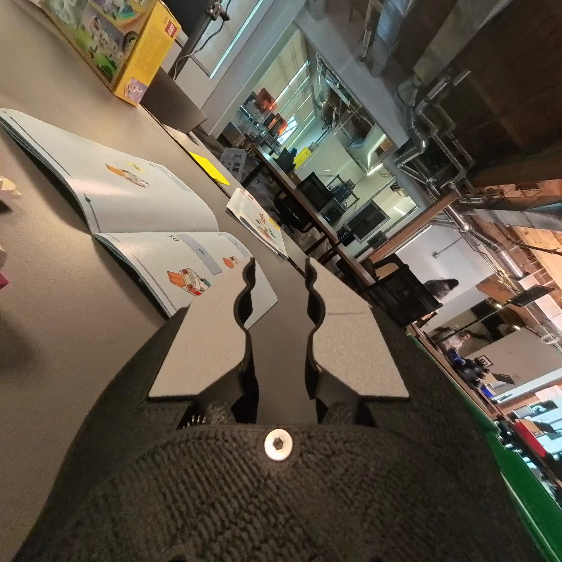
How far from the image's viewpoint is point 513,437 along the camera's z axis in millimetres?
3220

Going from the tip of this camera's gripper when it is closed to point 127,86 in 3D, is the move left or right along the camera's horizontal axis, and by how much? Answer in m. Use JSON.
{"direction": "left", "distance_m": 0.243}

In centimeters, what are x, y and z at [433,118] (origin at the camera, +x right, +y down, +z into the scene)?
(250.6, -266.9, 387.1)

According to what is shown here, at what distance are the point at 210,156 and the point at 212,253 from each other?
443 mm

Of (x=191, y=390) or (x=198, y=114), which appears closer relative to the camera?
(x=191, y=390)

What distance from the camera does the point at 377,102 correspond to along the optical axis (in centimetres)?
414.1

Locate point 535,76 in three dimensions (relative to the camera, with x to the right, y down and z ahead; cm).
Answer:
(287.1, -231.0, 266.0)

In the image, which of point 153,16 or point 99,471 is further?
point 153,16

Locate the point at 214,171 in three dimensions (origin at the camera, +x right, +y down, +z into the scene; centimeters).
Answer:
(-14.3, -23.5, 50.8)

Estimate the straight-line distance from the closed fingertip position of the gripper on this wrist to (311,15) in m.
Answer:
5.97

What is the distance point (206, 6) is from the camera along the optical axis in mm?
590

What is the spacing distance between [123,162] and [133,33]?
0.812ft

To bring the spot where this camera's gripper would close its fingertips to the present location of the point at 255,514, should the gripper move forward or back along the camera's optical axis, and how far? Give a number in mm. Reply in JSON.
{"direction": "back", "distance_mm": 112}

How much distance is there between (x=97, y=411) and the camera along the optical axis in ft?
0.20

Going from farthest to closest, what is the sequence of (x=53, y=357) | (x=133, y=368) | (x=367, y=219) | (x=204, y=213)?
(x=367, y=219) → (x=204, y=213) → (x=53, y=357) → (x=133, y=368)

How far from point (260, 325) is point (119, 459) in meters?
0.20

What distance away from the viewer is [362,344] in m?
0.08

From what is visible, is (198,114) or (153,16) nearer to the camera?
(153,16)

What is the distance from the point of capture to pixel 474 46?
8.797 ft

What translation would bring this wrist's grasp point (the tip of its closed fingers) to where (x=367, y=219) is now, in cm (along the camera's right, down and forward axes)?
(73.8, -51.1, 186.5)

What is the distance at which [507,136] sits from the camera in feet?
11.09

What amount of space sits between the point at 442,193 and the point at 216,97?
4.82 meters

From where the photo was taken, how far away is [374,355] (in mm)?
75

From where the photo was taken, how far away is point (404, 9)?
2.57 metres

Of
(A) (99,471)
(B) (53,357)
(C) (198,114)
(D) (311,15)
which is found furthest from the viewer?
(D) (311,15)

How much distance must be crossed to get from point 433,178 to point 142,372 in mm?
5757

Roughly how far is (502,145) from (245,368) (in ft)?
17.33
